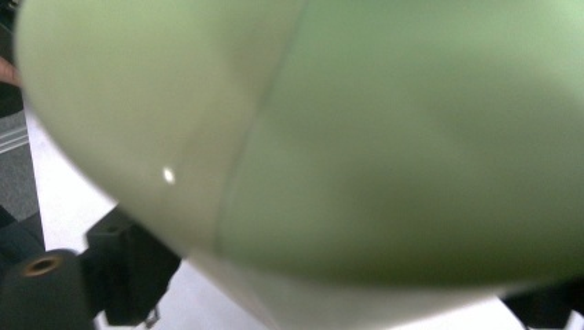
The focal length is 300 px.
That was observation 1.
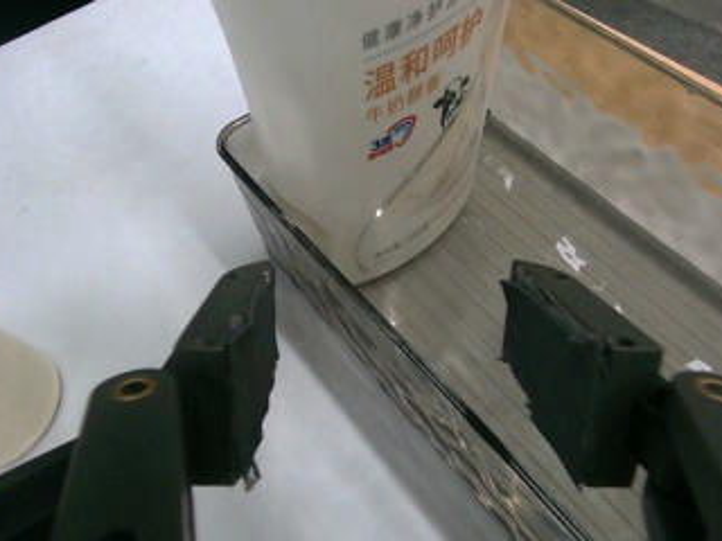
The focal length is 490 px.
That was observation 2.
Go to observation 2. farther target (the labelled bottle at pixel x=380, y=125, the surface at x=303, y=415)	the surface at x=303, y=415
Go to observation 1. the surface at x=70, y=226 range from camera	0.21 meters
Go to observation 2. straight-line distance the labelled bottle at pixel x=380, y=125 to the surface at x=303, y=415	0.13 meters
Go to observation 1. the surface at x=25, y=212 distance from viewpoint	0.97 meters
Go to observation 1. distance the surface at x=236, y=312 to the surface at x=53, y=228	0.15 meters
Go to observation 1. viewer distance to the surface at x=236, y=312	0.18 meters
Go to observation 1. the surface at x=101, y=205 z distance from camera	0.22 meters
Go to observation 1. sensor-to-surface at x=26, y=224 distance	0.30 meters
